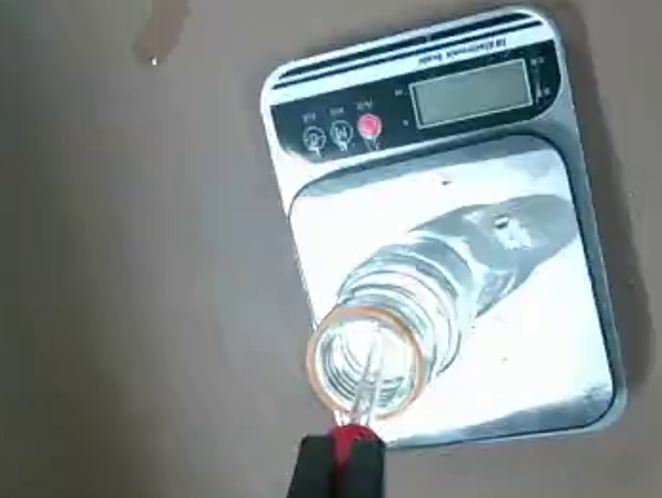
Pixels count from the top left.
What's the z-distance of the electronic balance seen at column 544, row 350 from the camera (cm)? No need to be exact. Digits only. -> 34
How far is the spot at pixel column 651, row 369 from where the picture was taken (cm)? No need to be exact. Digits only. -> 36
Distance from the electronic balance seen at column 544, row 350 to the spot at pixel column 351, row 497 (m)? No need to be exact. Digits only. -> 0.24
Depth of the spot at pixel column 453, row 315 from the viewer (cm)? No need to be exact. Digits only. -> 31
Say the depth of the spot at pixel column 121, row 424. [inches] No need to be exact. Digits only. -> 18
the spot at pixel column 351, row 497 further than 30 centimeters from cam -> no
